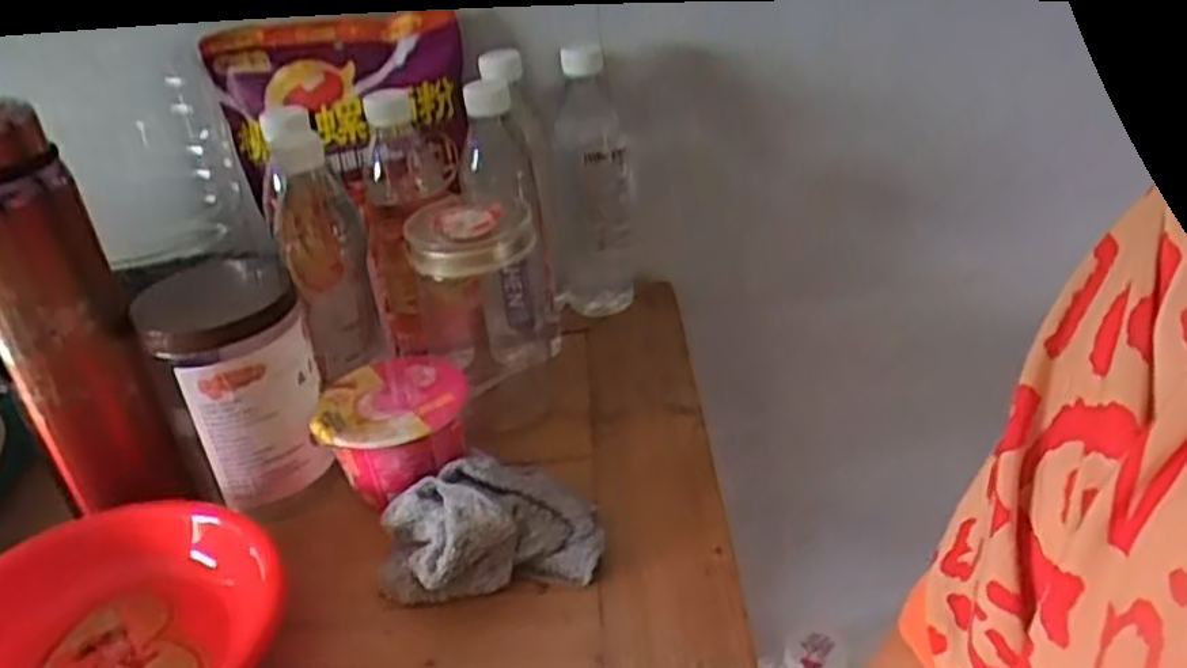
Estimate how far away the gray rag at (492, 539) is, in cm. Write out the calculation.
Opposite edges: (379, 570), (605, 543)
Physical size: about 13.7 cm
Apparent size = sqrt((605 - 379)^2 + (570 - 543)^2) = 228 px
Focal length: about 920 px
Distance = focal length * physical size / apparent size = 920 * 13.7 / 228 = 55.3 cm
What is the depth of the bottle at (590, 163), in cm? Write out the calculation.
Opposite edges: (588, 42), (604, 317)
Physical size: about 22.8 cm
Apparent size = sqrt((604 - 588)^2 + (317 - 42)^2) = 275 px
Distance = focal length * physical size / apparent size = 920 * 22.8 / 275 = 76.3 cm
